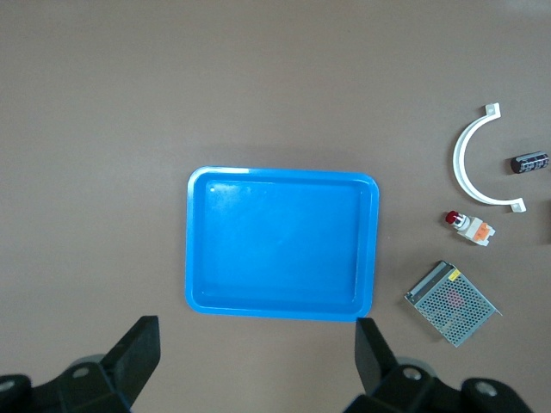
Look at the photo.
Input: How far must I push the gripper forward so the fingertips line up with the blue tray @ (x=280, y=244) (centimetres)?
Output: 45 cm ahead.
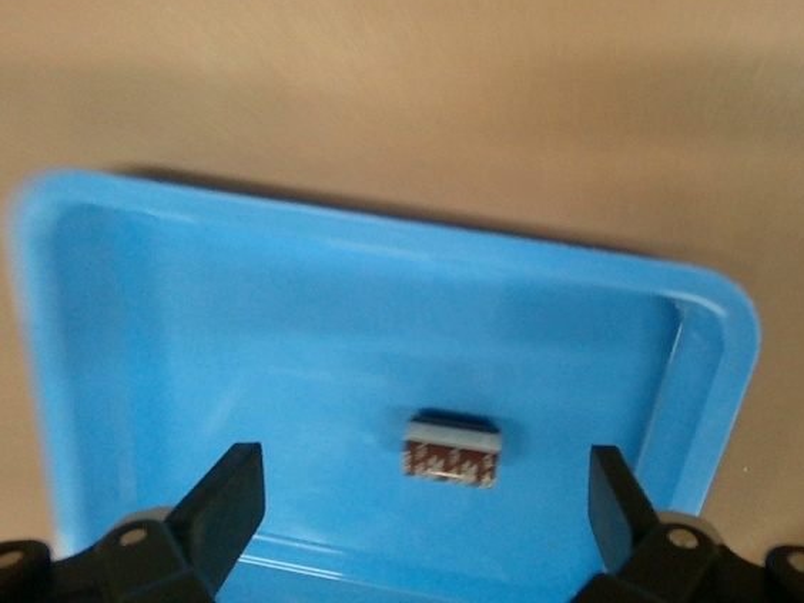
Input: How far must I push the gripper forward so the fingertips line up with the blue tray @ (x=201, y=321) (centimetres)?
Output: 12 cm ahead.
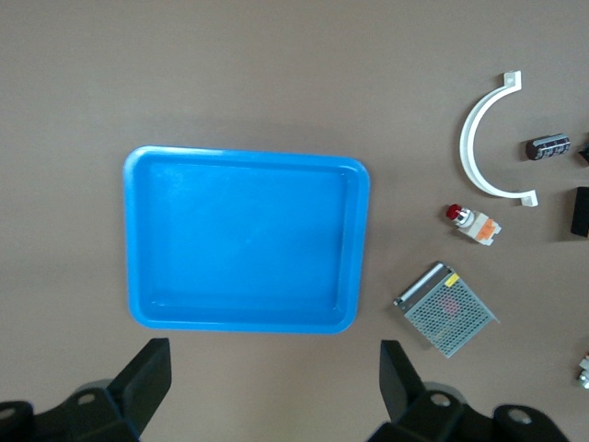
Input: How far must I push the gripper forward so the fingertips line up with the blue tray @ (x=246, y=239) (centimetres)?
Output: 37 cm ahead.
